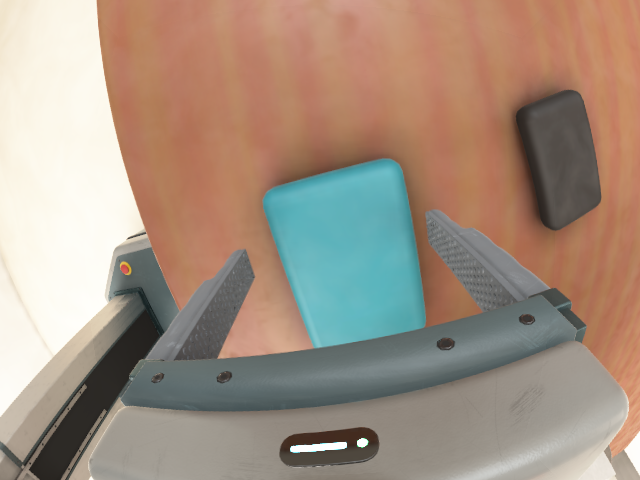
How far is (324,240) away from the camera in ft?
0.733

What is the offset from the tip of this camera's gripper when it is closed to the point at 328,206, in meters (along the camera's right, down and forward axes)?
(-0.006, -0.028, 0.006)

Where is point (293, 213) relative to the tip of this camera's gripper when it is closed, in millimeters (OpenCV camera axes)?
(-31, -23, 9)

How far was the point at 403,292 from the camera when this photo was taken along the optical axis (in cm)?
23.7

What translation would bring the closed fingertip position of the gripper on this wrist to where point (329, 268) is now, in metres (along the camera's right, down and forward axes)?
(-0.005, 0.018, 0.024)

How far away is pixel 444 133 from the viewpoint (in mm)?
219

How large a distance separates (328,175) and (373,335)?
0.143 metres

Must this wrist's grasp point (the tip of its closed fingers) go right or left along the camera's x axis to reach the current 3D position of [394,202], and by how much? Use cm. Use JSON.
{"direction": "right", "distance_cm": 4.2}

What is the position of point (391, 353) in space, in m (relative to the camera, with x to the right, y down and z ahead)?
(0.018, 0.028, 0.069)

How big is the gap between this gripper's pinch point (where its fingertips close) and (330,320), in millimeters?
77

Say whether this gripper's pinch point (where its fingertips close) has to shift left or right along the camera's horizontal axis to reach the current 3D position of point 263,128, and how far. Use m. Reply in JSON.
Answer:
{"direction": "left", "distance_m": 0.057}

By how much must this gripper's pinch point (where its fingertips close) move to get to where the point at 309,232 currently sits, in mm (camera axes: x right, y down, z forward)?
(-20, -10, 14)

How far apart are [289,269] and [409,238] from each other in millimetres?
97

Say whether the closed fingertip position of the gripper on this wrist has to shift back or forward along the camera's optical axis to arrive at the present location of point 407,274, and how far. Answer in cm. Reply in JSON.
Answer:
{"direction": "forward", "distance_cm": 2.3}

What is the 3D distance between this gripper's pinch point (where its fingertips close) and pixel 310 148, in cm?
8.1

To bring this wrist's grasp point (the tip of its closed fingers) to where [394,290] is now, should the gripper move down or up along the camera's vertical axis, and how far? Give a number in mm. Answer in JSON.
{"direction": "down", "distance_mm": 37}

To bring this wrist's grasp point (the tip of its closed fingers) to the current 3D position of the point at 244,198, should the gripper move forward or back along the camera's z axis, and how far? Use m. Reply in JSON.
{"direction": "forward", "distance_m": 0.037}

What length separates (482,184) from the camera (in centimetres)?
23.2

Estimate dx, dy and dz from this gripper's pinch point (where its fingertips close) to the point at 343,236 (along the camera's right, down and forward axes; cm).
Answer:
(0.5, -0.7, 1.4)

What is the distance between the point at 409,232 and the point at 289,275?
10.0cm
